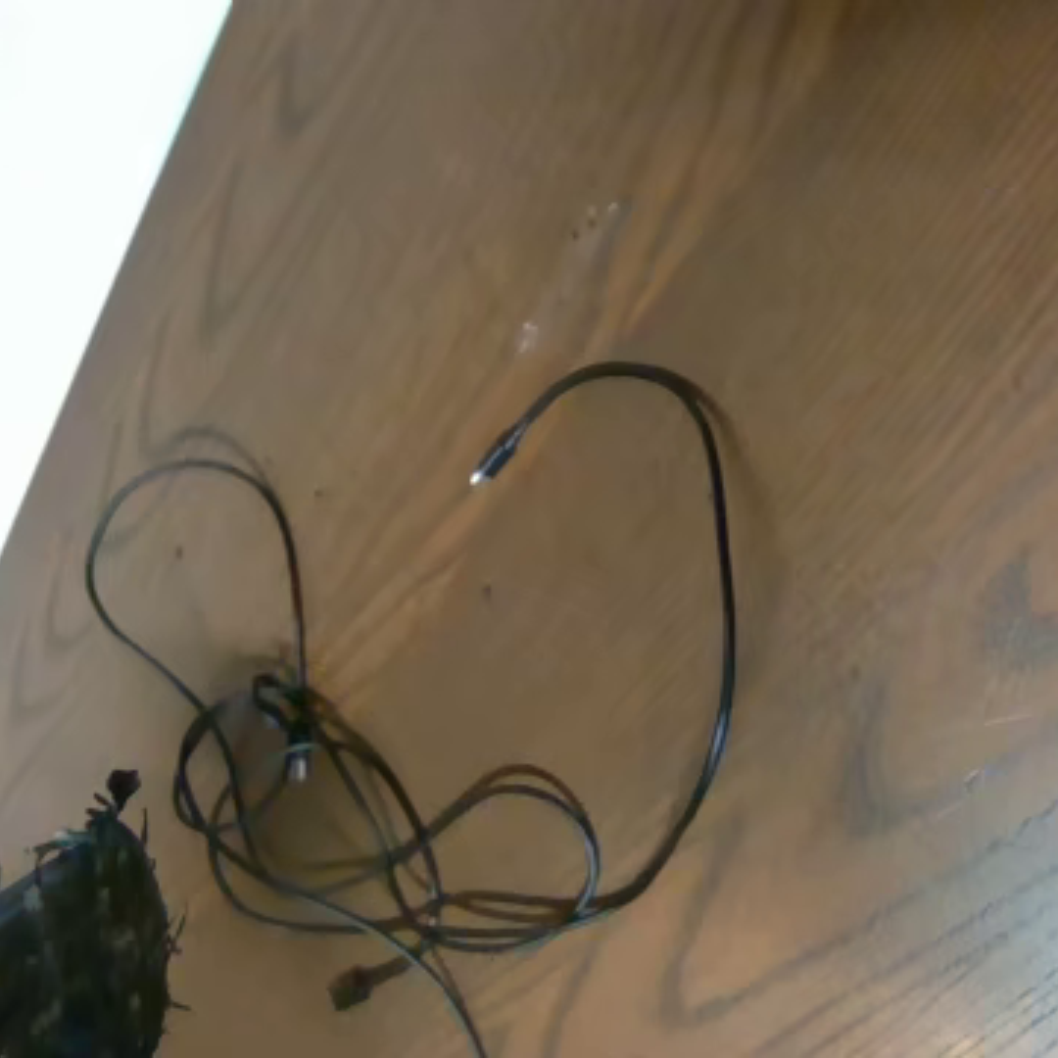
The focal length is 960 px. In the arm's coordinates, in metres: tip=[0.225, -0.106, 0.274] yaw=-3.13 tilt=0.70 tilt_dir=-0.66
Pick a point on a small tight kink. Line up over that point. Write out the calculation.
Small tight kink: pixel (506, 921)
Going straight down, the gripper lands at: (1051, 613)
Gap right in the image: about -0.255 m
Gap up in the image: about -0.176 m
Image right, in the arm's axes = (cos(yaw), sin(yaw)) = (cos(-3.13), sin(-3.13)) = (-1.000, -0.012)
Image up, in the arm's axes = (-sin(yaw), cos(yaw)) = (0.012, -1.000)
Move = gap right * image right + gap up * image up = -0.255 * (-1.000, -0.012) + (-0.176) * (0.012, -1.000) = (0.253, 0.179) m
Target = tip + move = (0.225, -0.106) + (0.253, 0.179) = (0.478, 0.073) m
Length of the move = sqrt(0.253^2 + 0.179^2) = 0.310 m
Already lined up (within 0.02 m)? 0.310 >= 0.02, so no
